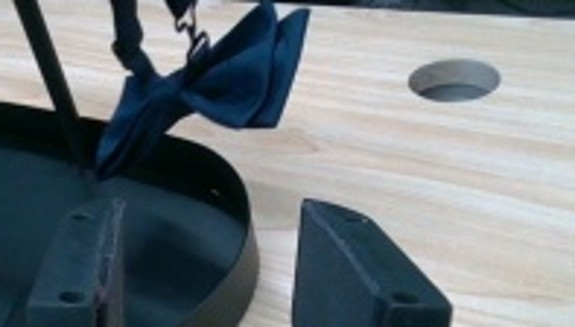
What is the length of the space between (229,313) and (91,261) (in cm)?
18.4

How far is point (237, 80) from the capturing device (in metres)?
0.243

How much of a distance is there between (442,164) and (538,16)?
5.198 ft

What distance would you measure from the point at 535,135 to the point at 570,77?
60mm

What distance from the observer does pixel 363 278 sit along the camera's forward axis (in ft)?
0.263

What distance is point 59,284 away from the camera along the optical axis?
73 mm

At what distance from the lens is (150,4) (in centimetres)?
57.6

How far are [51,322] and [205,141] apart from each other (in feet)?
1.049

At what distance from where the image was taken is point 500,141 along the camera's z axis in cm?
35.4

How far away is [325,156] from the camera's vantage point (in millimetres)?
360

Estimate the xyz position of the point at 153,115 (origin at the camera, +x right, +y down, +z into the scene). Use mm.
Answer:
(-57, -20, 264)

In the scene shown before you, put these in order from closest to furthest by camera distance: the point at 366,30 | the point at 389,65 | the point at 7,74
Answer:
the point at 389,65 → the point at 366,30 → the point at 7,74

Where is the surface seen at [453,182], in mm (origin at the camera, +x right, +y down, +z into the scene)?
(78, 10, 331)

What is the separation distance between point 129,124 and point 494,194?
0.569 feet

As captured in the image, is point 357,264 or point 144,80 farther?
point 144,80

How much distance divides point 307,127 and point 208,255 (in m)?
0.118

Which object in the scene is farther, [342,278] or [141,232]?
[141,232]

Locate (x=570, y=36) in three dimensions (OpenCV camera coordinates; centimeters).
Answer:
(16.5, -7.4, 42.9)

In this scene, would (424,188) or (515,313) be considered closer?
(515,313)

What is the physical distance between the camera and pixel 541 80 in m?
0.394

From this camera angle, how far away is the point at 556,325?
25.7 cm

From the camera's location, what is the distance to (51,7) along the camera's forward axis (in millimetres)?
613

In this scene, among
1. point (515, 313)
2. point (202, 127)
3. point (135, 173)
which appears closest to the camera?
point (515, 313)
